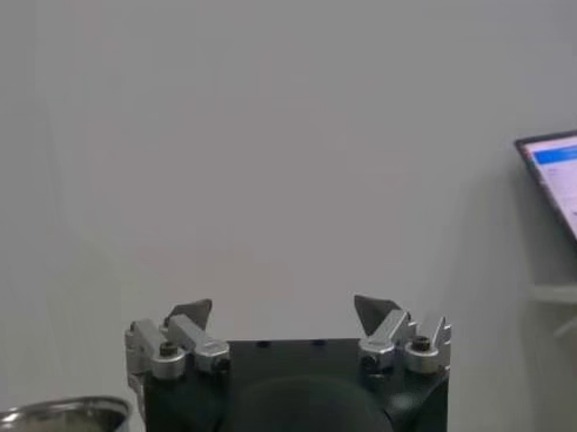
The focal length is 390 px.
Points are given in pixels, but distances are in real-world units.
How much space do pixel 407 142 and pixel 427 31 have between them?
20.8cm

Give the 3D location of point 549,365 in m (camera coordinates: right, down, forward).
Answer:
(0.423, 0.243, 0.634)

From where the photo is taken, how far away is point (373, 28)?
27.37 inches

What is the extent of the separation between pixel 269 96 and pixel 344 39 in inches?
6.67

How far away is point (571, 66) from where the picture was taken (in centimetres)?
70.1

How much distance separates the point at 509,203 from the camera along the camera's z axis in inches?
26.35

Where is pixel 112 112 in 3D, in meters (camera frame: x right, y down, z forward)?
(-0.310, -0.182, 0.669)

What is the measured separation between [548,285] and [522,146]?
0.226m

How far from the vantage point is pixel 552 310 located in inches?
24.35

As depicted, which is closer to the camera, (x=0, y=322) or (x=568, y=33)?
(x=0, y=322)

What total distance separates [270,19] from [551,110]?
0.518 m

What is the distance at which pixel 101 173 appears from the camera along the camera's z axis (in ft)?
2.157

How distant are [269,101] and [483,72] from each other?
0.382 metres

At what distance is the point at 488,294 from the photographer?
65.0cm

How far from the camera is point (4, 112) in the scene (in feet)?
2.177

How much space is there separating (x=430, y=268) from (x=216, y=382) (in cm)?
57.7

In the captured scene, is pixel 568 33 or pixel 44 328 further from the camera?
pixel 568 33

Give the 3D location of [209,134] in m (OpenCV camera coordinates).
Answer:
(-0.137, -0.141, 0.670)

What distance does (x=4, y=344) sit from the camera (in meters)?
0.615

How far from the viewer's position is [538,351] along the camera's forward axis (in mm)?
633
